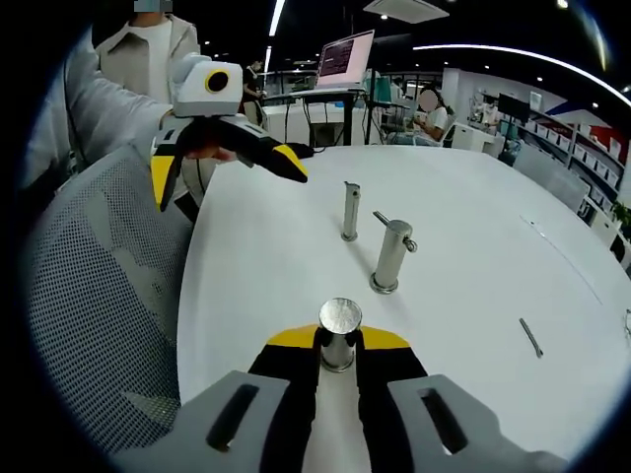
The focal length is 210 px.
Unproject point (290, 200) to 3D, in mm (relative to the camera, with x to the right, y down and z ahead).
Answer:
(-56, -56, 304)

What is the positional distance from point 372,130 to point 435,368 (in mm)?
2303

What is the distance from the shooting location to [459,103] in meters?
3.713

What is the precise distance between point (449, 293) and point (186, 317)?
0.244 meters

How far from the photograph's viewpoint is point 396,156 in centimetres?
51.1

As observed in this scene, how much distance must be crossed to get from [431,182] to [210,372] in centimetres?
45.5

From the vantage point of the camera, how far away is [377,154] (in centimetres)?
51.4

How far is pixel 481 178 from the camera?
0.449 metres

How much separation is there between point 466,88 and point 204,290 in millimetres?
6240

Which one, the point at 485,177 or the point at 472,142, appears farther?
the point at 472,142

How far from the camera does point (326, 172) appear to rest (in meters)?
0.393

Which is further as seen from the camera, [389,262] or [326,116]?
[326,116]

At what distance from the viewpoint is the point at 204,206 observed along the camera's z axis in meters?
0.296

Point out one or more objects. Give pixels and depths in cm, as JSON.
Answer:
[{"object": "worktop", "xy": [473, 246], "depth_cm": 22.6}, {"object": "metal pin", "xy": [340, 317], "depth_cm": 10.1}]

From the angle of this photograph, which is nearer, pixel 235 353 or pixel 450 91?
pixel 235 353

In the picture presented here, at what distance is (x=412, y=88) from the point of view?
4.231 metres

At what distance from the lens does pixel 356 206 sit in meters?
0.208

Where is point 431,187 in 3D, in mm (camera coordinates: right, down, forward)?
(199, -98, 360)
